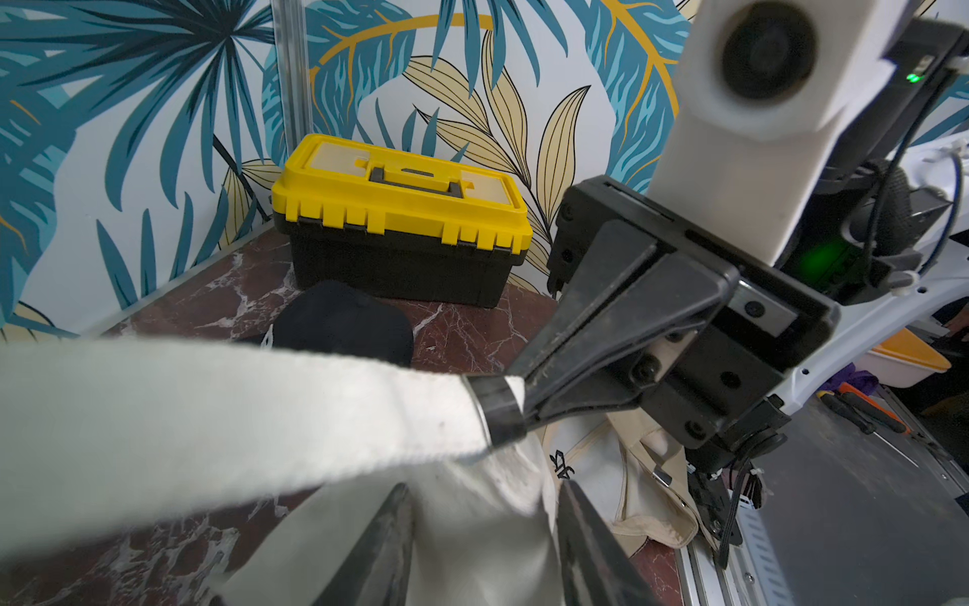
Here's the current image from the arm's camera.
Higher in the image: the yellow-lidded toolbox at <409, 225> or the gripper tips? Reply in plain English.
The yellow-lidded toolbox at <409, 225> is higher in the image.
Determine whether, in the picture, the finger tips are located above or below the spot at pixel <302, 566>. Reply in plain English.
In the picture, the finger tips are above the spot at pixel <302, 566>.
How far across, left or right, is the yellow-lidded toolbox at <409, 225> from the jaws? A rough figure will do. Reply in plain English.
Lining my fingers up with the yellow-lidded toolbox at <409, 225> takes a sideways move of 10 cm left.
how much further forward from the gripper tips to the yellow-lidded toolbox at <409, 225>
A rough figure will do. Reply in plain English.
Depth-wise, along the approach, the yellow-lidded toolbox at <409, 225> lies in front of the fingers by 40 cm.
